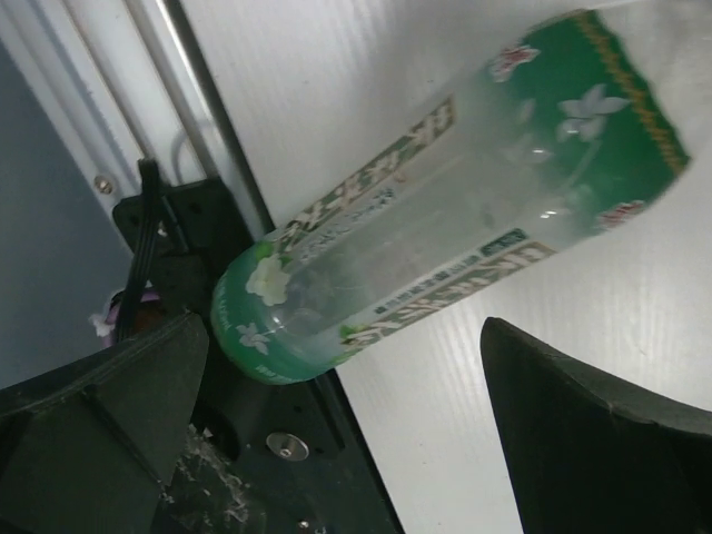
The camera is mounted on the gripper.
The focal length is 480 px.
Question: how far away is the spot at (x=23, y=218) from the camera in this shot
[a] 28.9 centimetres [b] 16.0 centimetres
Answer: [a] 28.9 centimetres

Question: At what distance from the camera does the spot at (x=546, y=436) appear?
[a] 9.7 centimetres [b] 5.1 centimetres
Answer: [a] 9.7 centimetres

Question: Do you think the spot at (x=309, y=375) or the spot at (x=401, y=316) is closer to the camera?
[a] the spot at (x=309, y=375) [b] the spot at (x=401, y=316)
Answer: [b] the spot at (x=401, y=316)

Question: Tell me which of the spot at (x=7, y=164) and the spot at (x=496, y=87) sits nearer to the lens.
[a] the spot at (x=7, y=164) [b] the spot at (x=496, y=87)
Answer: [b] the spot at (x=496, y=87)

Question: Q: distance between the spot at (x=496, y=87) and the spot at (x=309, y=375)?
[a] 13.2 centimetres [b] 7.5 centimetres
Answer: [a] 13.2 centimetres

Question: I'm checking: the spot at (x=704, y=157) further than 38 centimetres from the camera?
[a] Yes [b] No
Answer: [b] No

